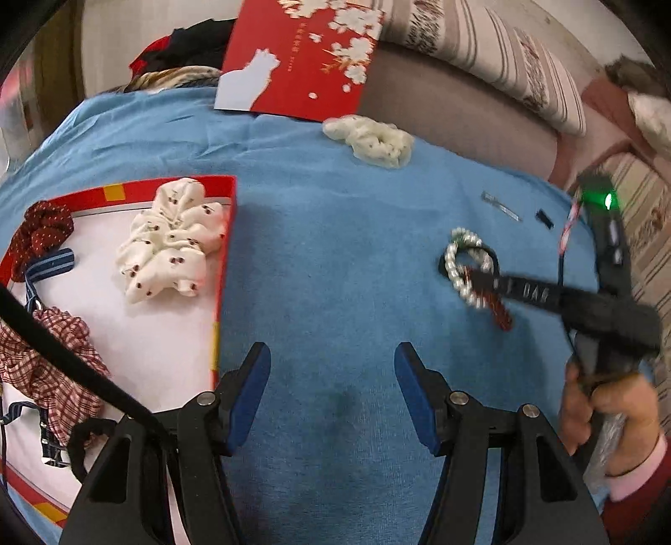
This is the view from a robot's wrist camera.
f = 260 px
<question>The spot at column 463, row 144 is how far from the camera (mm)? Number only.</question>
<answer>445</answer>
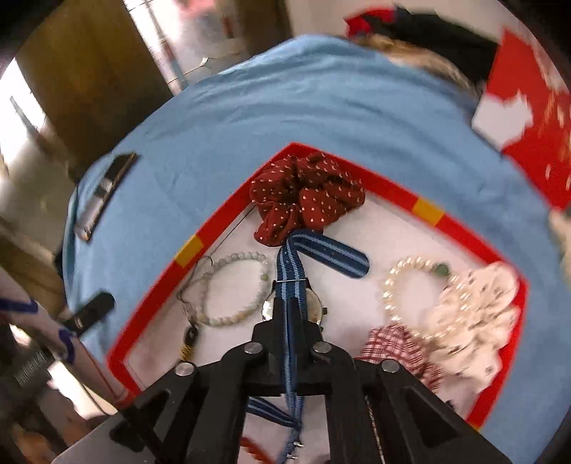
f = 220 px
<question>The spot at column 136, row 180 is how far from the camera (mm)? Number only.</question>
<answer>247</answer>
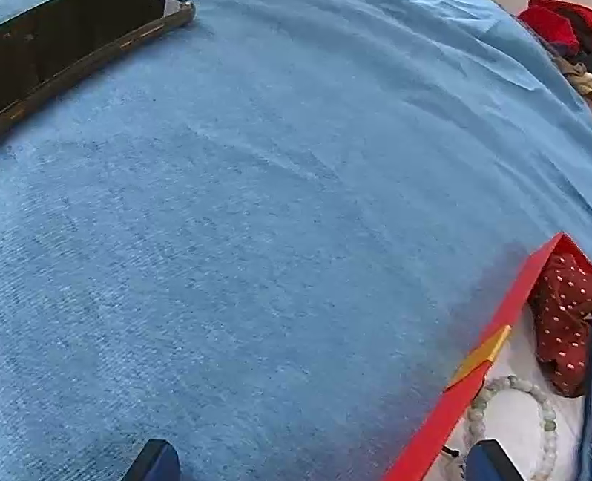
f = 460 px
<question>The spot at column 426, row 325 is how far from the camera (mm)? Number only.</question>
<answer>185</answer>
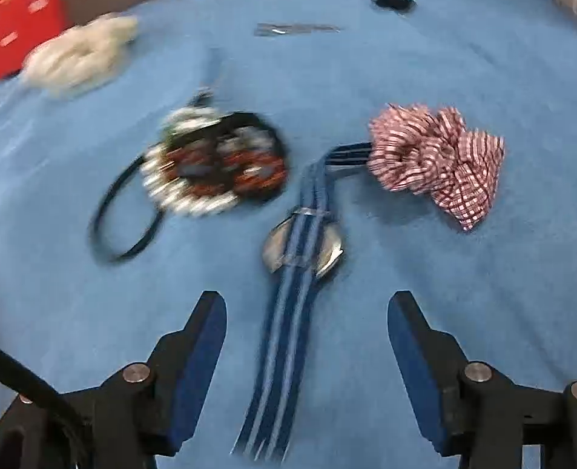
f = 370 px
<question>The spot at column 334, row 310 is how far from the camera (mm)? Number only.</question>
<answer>185</answer>
